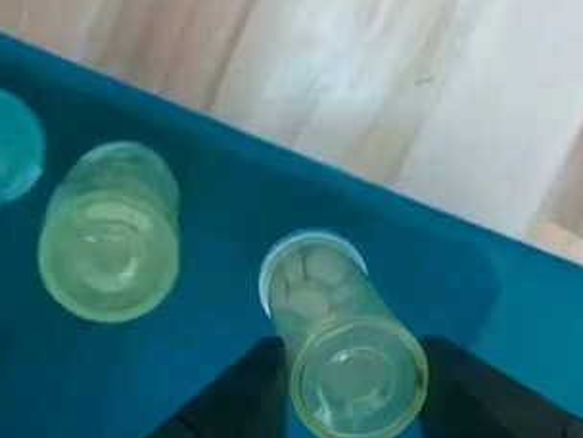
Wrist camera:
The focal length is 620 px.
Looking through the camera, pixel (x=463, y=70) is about 17.1 centimeters away.
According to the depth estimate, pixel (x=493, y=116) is 17.6 centimeters from the camera.
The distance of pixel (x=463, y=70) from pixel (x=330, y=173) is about 4.5 centimeters.
